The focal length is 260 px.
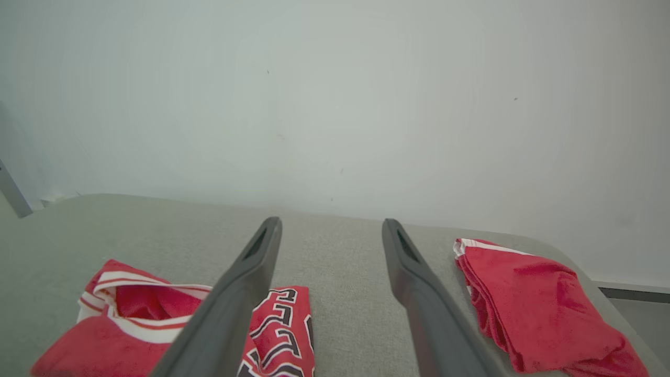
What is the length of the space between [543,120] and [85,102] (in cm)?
123.3

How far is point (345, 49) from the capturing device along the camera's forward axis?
0.55m

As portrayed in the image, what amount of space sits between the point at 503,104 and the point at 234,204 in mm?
773

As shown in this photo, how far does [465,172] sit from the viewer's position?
0.63m

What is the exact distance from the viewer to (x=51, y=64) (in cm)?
69.8

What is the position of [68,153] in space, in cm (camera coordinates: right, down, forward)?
(-92.1, -12.3, 84.8)

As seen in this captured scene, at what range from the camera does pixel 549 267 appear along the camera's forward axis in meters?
0.31

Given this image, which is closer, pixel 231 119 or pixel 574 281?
pixel 574 281

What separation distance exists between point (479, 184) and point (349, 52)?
0.45 m

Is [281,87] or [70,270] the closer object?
[70,270]

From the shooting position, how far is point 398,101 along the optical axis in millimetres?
583

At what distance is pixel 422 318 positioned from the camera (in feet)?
0.22

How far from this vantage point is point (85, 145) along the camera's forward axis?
2.684ft

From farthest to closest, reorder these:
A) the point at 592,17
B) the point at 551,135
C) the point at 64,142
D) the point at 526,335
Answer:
1. the point at 64,142
2. the point at 551,135
3. the point at 592,17
4. the point at 526,335

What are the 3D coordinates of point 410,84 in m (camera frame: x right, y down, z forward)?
(0.169, -0.231, 0.562)

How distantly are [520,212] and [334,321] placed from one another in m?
0.62

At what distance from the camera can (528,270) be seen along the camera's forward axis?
29.9cm

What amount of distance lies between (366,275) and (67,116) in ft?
3.45

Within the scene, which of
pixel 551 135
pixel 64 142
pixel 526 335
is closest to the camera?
pixel 526 335

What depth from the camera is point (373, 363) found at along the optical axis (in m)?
0.24

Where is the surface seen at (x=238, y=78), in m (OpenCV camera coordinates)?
(-0.231, -0.269, 0.619)

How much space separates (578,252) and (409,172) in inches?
21.04

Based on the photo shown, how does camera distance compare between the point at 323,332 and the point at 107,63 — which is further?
the point at 107,63
